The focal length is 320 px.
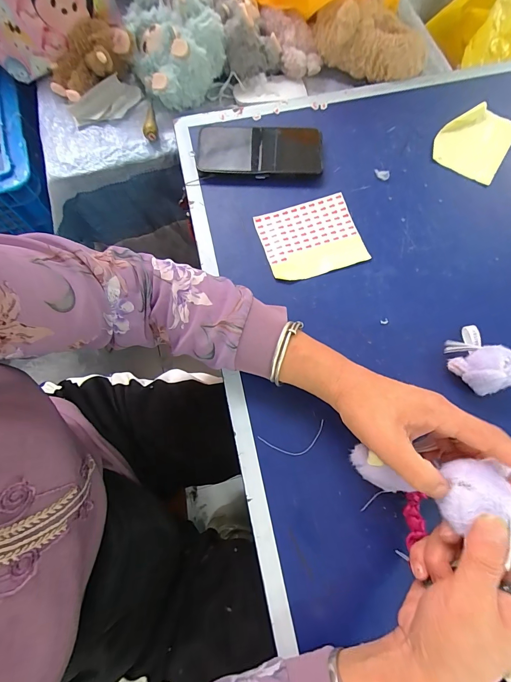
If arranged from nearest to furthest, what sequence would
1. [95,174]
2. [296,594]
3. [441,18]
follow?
[296,594] → [95,174] → [441,18]

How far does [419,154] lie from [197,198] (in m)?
0.31

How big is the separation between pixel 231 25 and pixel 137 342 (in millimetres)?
468

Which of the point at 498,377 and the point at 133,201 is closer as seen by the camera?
the point at 498,377

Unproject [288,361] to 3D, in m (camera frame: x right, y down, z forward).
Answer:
(0.032, 0.020, 0.305)

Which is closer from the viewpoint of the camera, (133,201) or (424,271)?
(424,271)

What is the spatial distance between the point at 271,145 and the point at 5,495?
47.7cm

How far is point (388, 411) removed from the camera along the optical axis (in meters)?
0.26

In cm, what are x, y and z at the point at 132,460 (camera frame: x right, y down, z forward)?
(-16.4, 15.9, 42.8)

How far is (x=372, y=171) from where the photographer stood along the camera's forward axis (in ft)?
1.41

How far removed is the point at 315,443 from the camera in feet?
1.10

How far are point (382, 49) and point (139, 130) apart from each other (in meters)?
0.37

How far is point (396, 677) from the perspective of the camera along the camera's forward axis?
0.725ft

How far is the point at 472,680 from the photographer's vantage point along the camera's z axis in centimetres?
20.1

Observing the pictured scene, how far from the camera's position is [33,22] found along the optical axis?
1.395ft

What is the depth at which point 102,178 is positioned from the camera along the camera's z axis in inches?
18.64

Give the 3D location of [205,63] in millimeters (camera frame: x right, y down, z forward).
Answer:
(-71, -391, 454)

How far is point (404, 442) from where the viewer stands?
24.3 cm

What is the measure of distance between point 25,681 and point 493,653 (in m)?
0.30

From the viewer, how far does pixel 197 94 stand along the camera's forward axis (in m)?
0.47

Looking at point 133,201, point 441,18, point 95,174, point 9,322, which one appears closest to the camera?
point 9,322

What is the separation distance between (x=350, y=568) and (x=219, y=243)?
374 mm

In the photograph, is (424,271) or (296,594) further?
(424,271)
